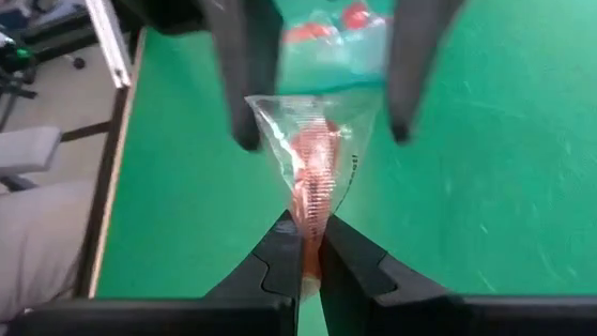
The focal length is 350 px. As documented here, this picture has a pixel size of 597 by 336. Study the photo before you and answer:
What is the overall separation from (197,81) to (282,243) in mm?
349

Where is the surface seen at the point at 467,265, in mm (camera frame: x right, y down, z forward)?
(109, 64, 230)

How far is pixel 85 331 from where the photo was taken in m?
0.033

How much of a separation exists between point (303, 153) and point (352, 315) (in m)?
0.041

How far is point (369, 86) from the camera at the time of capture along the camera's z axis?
0.323 meters

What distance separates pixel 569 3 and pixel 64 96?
242.0cm

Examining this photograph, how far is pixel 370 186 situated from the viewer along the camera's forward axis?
0.274 meters

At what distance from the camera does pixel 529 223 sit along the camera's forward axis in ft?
0.767

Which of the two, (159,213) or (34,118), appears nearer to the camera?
(159,213)

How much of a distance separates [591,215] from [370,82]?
0.612 ft

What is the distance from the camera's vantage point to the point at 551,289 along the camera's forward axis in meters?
0.213

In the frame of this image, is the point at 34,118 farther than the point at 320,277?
Yes

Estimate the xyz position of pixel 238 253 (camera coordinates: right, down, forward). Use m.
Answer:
(-0.048, 0.067, 0.275)

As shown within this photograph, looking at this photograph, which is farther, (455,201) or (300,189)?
(455,201)

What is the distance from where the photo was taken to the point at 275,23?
131mm

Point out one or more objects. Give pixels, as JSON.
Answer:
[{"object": "clear candy", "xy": [309, 150]}]

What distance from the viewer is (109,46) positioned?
1.393 feet

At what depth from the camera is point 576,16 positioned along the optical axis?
0.996 ft
